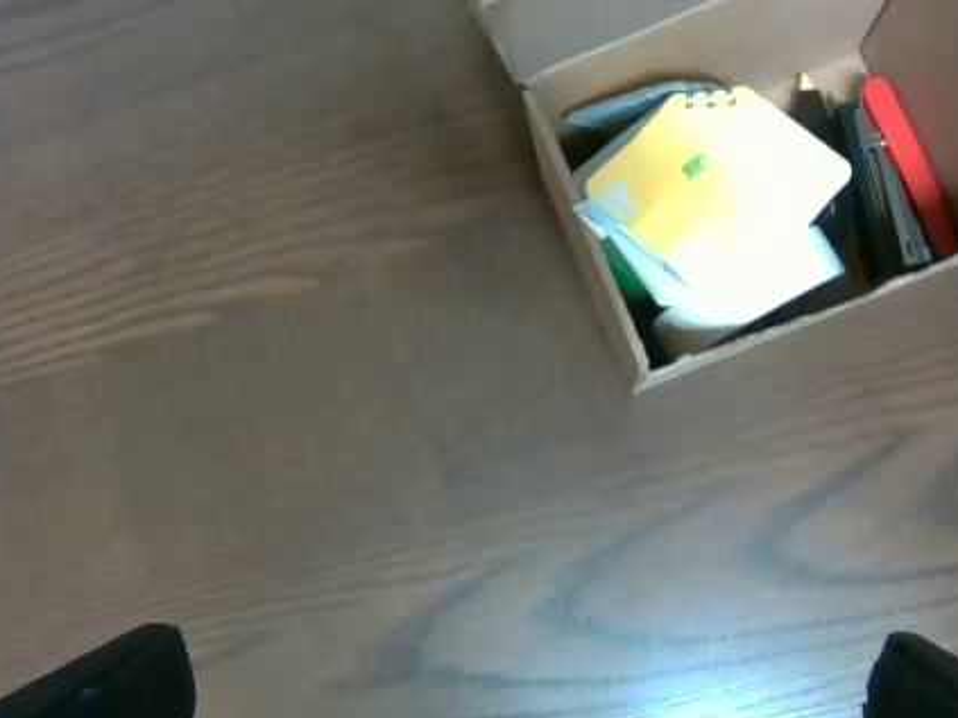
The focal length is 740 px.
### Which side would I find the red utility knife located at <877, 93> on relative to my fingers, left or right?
The red utility knife located at <877, 93>? right.

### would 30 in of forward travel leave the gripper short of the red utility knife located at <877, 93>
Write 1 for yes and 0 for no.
0

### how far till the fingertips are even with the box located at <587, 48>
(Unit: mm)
Approximately 281 mm.

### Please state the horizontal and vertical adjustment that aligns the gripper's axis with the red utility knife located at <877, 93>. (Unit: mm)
It's 182 mm right and 53 mm up.

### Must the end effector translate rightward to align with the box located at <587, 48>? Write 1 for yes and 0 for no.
1

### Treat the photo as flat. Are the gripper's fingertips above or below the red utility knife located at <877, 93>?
In the photo, the gripper's fingertips are below the red utility knife located at <877, 93>.

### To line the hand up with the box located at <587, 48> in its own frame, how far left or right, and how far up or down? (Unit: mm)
The gripper should go 28 mm right and 73 mm up.

